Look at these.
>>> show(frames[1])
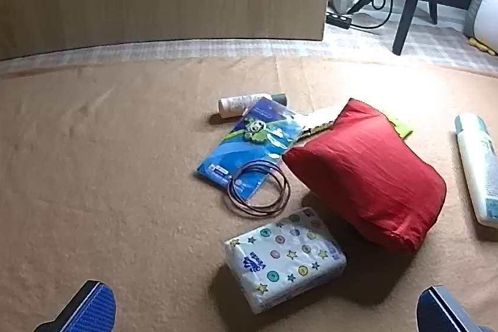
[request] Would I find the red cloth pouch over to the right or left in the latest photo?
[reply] right
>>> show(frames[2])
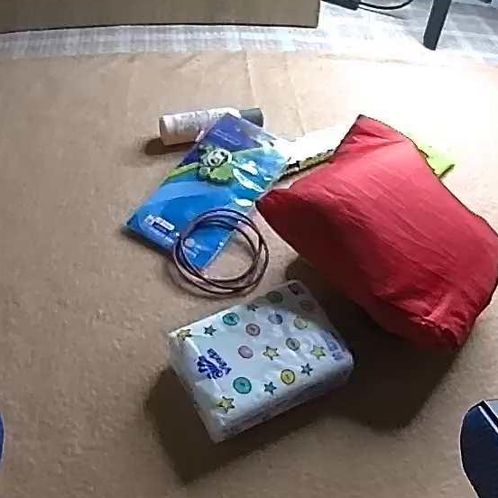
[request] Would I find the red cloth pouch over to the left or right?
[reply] right
